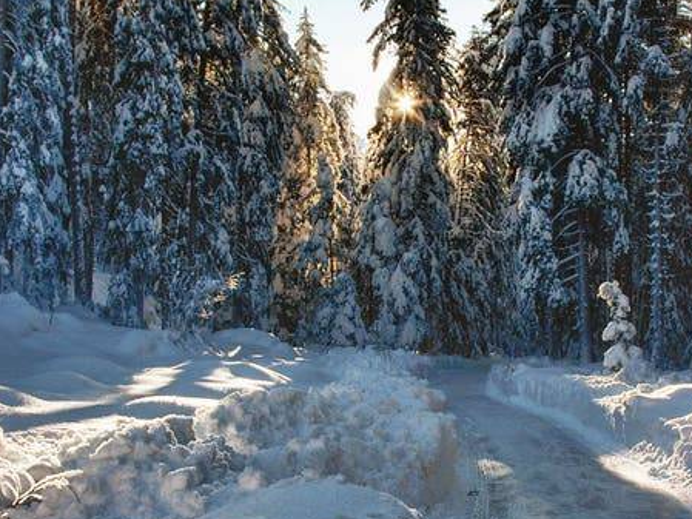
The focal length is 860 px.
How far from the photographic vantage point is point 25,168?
2224 centimetres

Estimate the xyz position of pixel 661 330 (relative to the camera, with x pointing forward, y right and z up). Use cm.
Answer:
(2146, 814, -183)

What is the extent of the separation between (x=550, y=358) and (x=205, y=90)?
45.8 ft

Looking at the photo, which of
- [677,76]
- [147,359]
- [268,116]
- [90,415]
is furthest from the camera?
[268,116]

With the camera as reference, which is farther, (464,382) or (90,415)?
(464,382)

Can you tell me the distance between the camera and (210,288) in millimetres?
20594

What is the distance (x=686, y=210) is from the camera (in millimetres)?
24455

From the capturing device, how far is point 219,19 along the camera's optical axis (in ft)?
89.2

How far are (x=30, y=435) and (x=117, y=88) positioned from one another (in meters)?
17.2

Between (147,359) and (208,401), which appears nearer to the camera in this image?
(208,401)

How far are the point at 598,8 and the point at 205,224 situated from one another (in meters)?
12.9

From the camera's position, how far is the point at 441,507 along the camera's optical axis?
8.08 meters

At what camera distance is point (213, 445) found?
275 inches

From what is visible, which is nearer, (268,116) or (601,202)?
(601,202)

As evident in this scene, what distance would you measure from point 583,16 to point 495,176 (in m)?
15.9

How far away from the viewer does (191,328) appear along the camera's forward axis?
829 inches

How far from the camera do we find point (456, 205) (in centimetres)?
3479

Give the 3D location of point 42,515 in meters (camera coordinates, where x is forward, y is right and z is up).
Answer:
(5.72, -1.94, -1.65)

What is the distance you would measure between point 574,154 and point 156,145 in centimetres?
1141

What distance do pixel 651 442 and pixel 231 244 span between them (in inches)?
800

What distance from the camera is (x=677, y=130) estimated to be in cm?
2157

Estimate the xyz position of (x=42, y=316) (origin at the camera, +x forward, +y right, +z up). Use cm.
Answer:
(1667, -564, -108)

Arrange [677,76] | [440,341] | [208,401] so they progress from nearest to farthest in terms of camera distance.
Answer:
[208,401] → [677,76] → [440,341]
